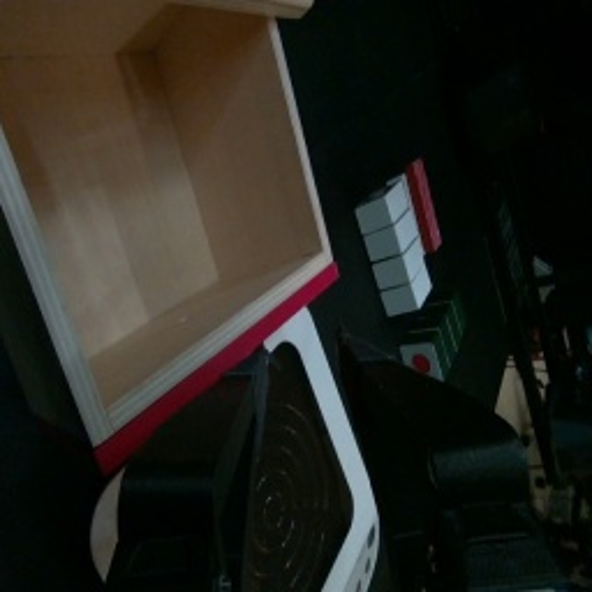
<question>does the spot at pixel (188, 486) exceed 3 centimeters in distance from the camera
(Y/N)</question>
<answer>Y.</answer>
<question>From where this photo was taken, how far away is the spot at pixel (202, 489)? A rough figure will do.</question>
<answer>7 centimeters.</answer>
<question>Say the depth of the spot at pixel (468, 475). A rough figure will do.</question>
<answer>7 centimeters.</answer>
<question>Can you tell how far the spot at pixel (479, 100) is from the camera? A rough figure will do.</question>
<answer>56 centimeters.</answer>
